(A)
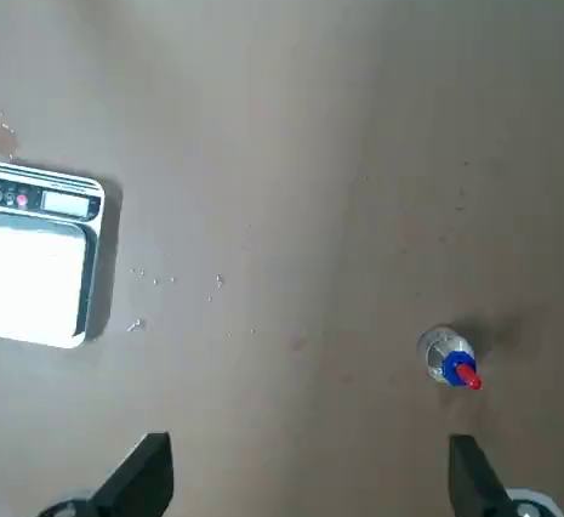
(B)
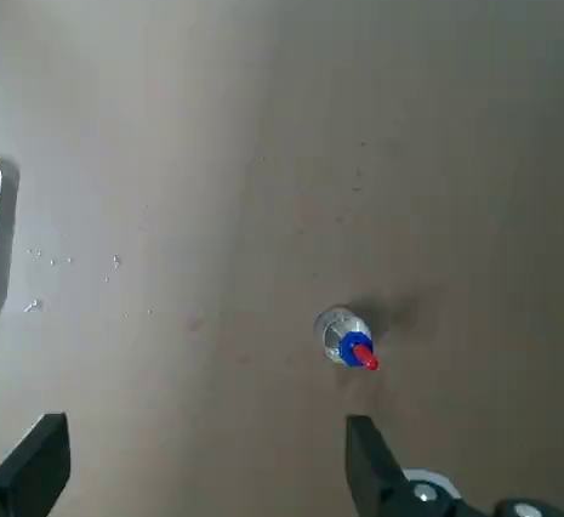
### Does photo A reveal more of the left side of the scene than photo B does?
Yes

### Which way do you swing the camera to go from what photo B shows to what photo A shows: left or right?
Left

